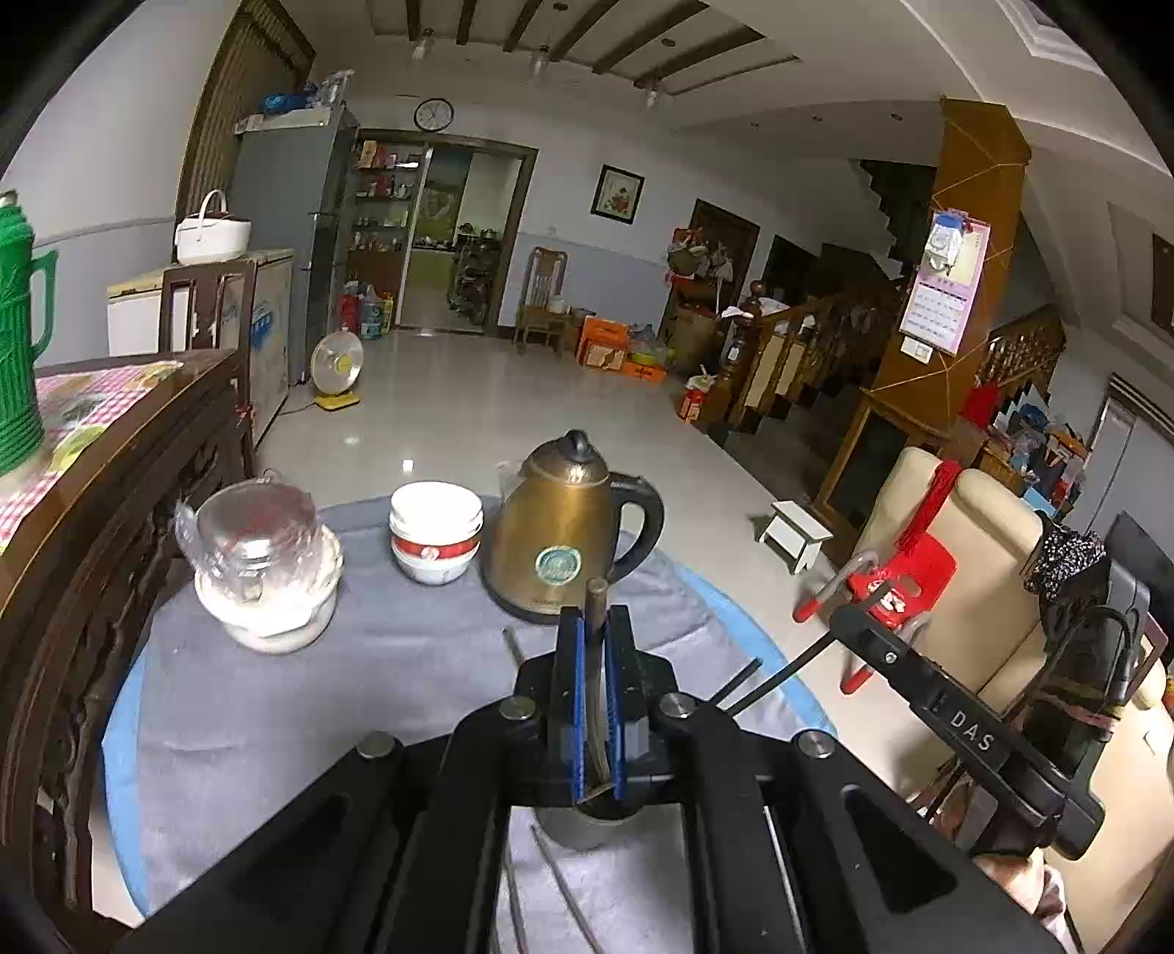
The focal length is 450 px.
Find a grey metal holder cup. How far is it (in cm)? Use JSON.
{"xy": [583, 823], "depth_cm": 27.9}
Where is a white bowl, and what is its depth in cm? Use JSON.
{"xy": [276, 621], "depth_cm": 35.4}
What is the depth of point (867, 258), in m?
4.028
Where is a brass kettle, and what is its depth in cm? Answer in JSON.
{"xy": [569, 525], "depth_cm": 50.7}
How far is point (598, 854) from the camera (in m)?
0.322
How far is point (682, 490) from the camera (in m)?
2.413
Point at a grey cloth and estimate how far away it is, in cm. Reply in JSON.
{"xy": [411, 661], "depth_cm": 46.1}
